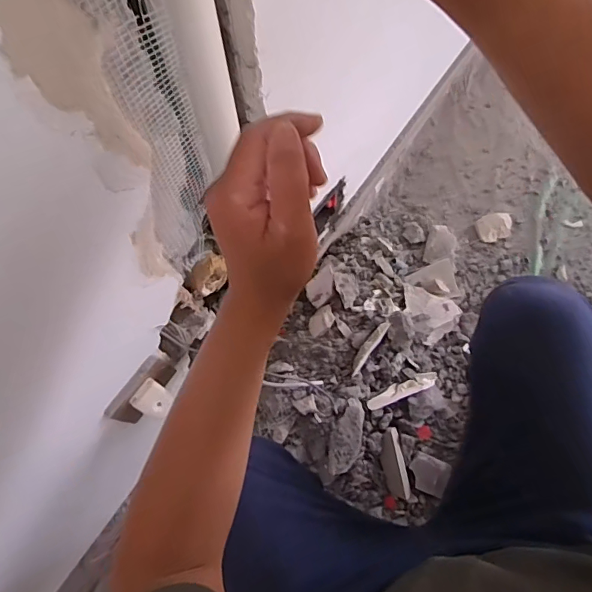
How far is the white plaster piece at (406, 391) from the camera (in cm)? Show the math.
Opposite edges: (366, 405), (436, 375)
Actual size ≈ 14.1 cm
Size in the image = √((436 − 366)² + (405 − 375)²) = 76 px
Focal length ≈ 460 px
Distance from the camera = focal length × actual size ÷ size in the image = 460 × 14.1 ÷ 76 = 85.3 cm
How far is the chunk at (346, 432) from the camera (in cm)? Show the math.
Opposite edges: (349, 399), (343, 473)
Actual size ≈ 13.3 cm
Size in the image = √((349 − 343)² + (473 − 399)²) = 74 px
Distance from the camera = focal length × actual size ÷ size in the image = 460 × 13.3 ÷ 74 = 82.7 cm
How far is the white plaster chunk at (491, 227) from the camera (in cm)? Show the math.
Opposite edges: (474, 226), (512, 226)
Actual size ≈ 8.3 cm
Size in the image = 512 − 474 = 38 px
Distance from the camera = focal length × actual size ÷ size in the image = 460 × 8.3 ÷ 38 = 100.5 cm
